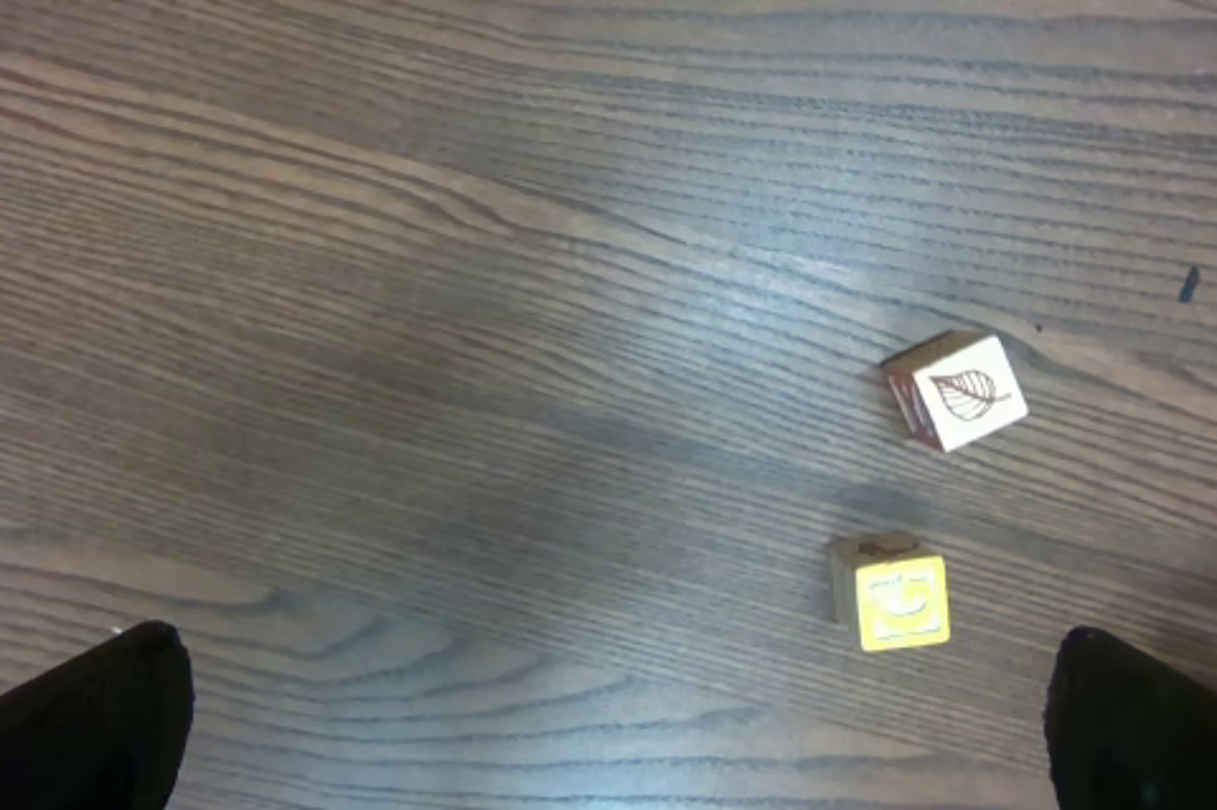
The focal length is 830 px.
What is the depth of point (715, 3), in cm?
28.6
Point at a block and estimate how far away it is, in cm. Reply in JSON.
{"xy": [951, 379], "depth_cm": 26.8}
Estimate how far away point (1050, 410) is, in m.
0.300
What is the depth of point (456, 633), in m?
0.303
